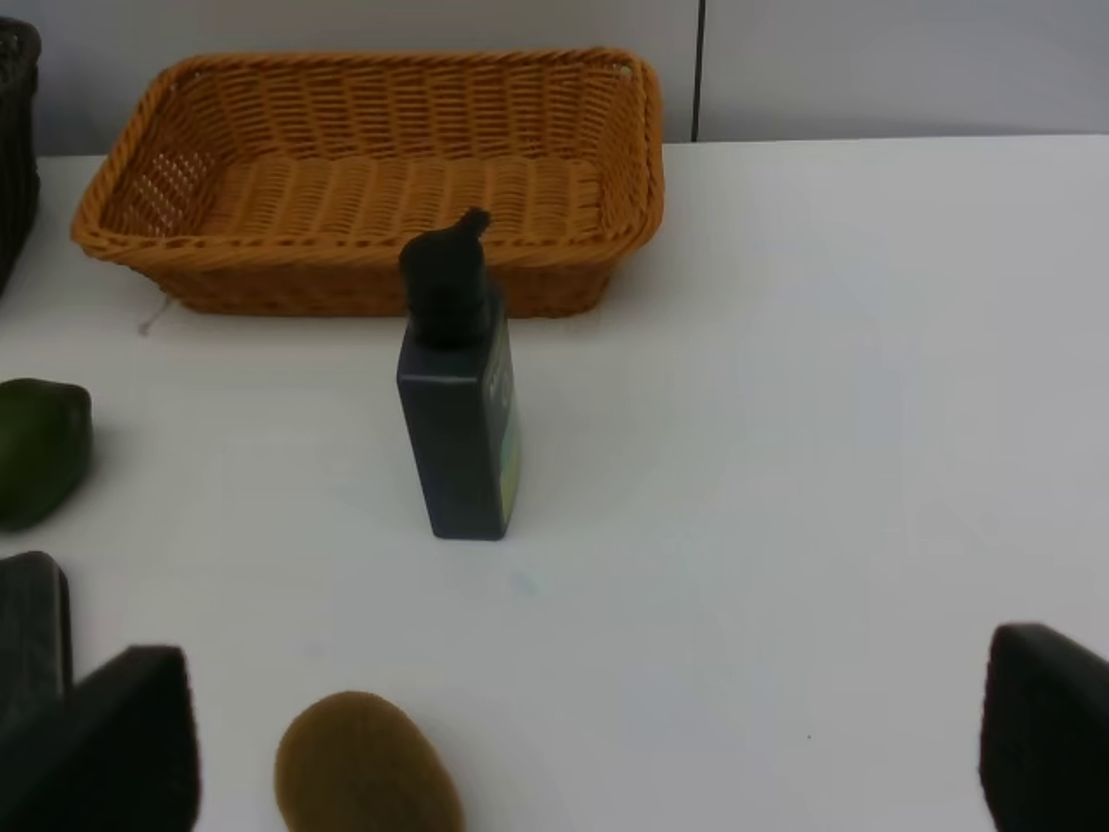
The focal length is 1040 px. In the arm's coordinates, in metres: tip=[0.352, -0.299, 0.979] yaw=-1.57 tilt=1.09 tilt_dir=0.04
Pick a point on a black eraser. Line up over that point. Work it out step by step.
Black eraser: pixel (26, 626)
Spot straight below the gripper: below the picture
Gap right in the picture ≈ -0.232 m
Gap up in the picture ≈ 0.155 m
Picture right, in the arm's axes = (cos(yaw), sin(yaw)) = (cos(-1.57), sin(-1.57)) = (0.001, -1.000)
Picture up, in the arm's axes = (-sin(yaw), cos(yaw)) = (1.000, 0.001)
Move = gap right × picture right + gap up × picture up = -0.232 × (0.001, -1.000) + 0.155 × (1.000, 0.001) = (0.155, 0.232) m
Goal = tip + move = (0.352, -0.299) + (0.155, 0.232) = (0.507, -0.067) m
Length of the move = √(0.155² + 0.232²) = 0.279 m
Lined up already (within 0.02 m)? 0.279 ≥ 0.02, so no
